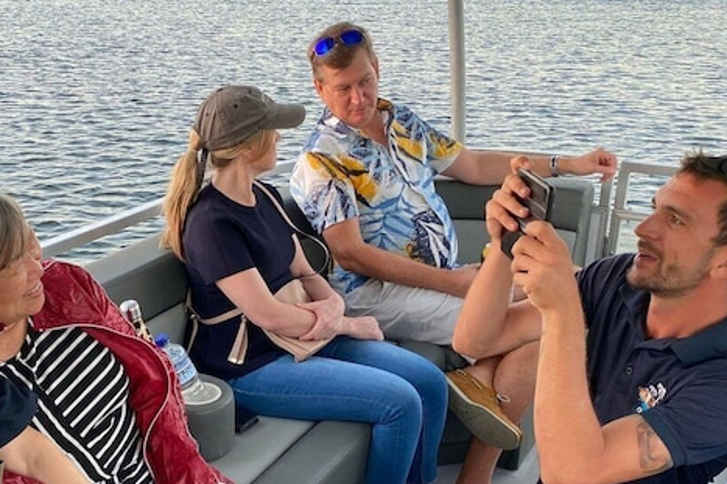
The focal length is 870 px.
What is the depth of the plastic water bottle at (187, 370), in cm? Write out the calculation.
Edge pixels: (154, 338), (213, 402)
True size ≈ 20.8 cm
Size in the image = √((213 − 154)² + (402 − 338)²) = 87 px
Distance from the camera = focal length × true size / size in the image = 870 × 20.8 / 87 = 208.0 cm
